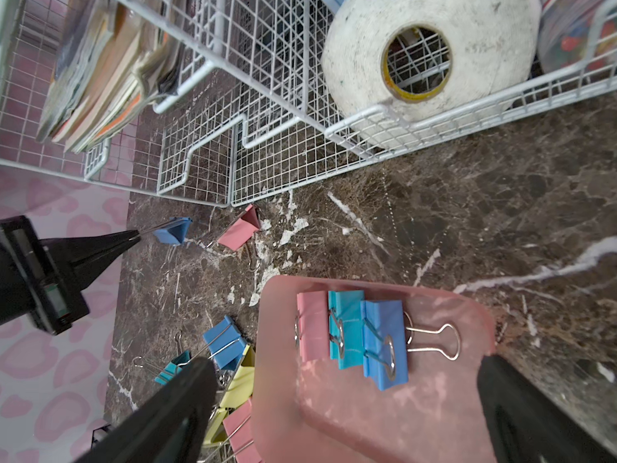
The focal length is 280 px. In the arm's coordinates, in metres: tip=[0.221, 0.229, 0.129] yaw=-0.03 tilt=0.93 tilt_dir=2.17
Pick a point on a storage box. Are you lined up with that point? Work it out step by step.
Storage box: at (379, 417)
Where the gripper would land, going straight down: (455, 332)
Offset right in the image ≈ -0.061 m
Offset up in the image ≈ -0.060 m
Image right, in the arm's axes = (cos(yaw), sin(yaw)) = (cos(-0.03), sin(-0.03)) = (1.000, -0.030)
Image up, in the arm's axes = (-sin(yaw), cos(yaw)) = (0.030, 1.000)
Move = offset right × image right + offset up × image up = -0.061 × (1.000, -0.030) + (-0.060) × (0.030, 1.000) = (-0.063, -0.058) m
Target = tip + move = (0.221, 0.229) + (-0.063, -0.058) = (0.158, 0.171) m
Length of the move = √((-0.063)² + (-0.058)²) = 0.086 m
Lined up (within 0.02 m)? 0.086 ≥ 0.02, so no
